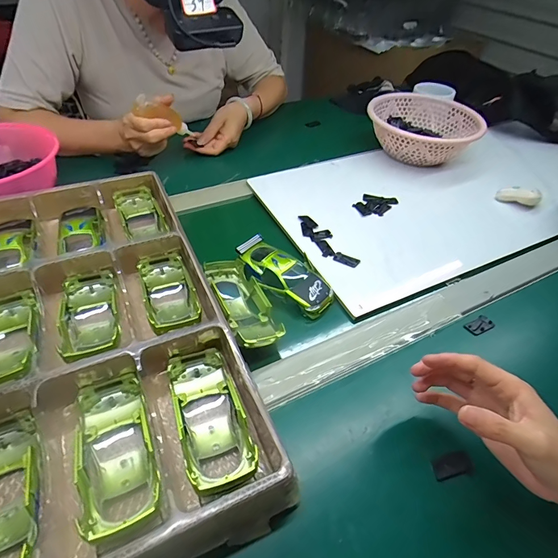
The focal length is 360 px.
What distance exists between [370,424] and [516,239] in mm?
532

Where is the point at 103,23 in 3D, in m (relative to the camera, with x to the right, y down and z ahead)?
(-0.290, -0.422, 0.602)

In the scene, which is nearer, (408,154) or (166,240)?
(166,240)

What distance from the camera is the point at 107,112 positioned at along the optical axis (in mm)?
695

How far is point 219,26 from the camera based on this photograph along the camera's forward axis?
19.42 inches

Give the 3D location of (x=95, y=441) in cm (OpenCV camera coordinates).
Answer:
(-15.1, 13.3, 29.9)

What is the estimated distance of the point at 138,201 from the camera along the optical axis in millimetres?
531

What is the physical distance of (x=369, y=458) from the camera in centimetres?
31.7

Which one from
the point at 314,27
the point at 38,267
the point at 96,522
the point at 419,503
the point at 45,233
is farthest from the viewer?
the point at 314,27

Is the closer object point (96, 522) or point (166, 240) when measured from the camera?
point (96, 522)

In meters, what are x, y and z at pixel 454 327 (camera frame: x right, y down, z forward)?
(0.209, 0.057, 0.433)

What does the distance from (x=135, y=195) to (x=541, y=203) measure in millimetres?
644

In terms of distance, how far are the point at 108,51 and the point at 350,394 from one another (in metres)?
0.683

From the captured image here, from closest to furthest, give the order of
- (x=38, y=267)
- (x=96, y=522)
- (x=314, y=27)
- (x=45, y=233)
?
1. (x=96, y=522)
2. (x=38, y=267)
3. (x=45, y=233)
4. (x=314, y=27)

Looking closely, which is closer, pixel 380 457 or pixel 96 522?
pixel 96 522

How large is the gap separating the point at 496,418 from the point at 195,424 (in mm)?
236

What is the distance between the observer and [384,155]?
0.706 meters

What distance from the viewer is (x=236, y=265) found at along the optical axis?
45.5 cm

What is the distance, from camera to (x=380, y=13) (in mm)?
1101

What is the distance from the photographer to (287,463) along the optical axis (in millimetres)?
261

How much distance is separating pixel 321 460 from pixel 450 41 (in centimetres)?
147.7

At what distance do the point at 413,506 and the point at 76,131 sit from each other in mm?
704

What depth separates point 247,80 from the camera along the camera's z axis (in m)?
0.820
